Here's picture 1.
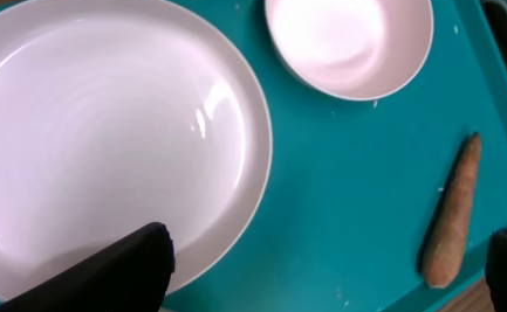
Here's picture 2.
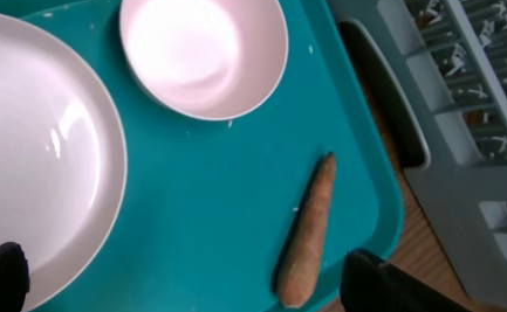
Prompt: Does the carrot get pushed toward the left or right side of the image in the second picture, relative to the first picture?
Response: left

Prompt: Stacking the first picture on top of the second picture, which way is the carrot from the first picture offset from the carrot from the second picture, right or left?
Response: right

